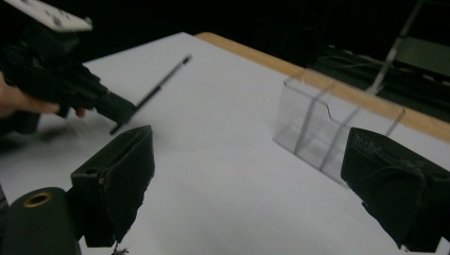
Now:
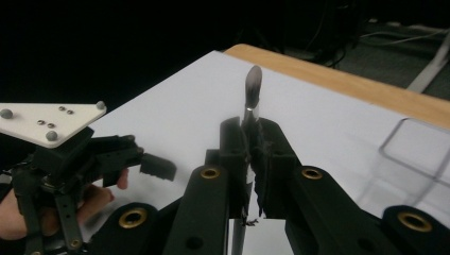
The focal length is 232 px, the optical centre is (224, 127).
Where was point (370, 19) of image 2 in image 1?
[329, 45]
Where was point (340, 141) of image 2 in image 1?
[273, 101]
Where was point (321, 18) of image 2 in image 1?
[286, 33]
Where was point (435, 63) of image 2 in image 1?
[374, 87]
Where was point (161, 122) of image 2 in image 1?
[128, 76]
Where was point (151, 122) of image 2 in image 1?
[118, 75]
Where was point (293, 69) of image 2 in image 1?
[249, 55]
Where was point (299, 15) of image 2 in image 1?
[268, 28]
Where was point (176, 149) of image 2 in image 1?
[138, 95]
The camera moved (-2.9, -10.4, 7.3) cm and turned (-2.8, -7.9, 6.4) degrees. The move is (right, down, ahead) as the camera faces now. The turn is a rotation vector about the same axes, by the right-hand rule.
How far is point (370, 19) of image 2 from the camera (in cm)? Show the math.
Match in image 1: (329, 45)
Lens distortion: small
Without the rotation = (329, 45) rotated by (2.8, 7.9, -6.4) degrees = (361, 11)
Shift in x = 361 - 370 = -9 px, too small to triangulate
Estimated depth ~ 193.0 cm
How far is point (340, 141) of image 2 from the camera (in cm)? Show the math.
Match in image 1: (273, 101)
Lens distortion: small
Without the rotation = (273, 101) rotated by (2.8, 7.9, -6.4) degrees = (304, 81)
Shift in y = 81 - 141 = -60 px
Pixels from centre = 81 - 127 = -46 px
Depth = (focal length * move down - pixels from centre * move ahead) / shift = (232 * (-10.4) - (-46) * 7.3) / (-60) = (-2412.8 - (-335.8)) / (-60) = -2077 / (-60) = 34.6 cm
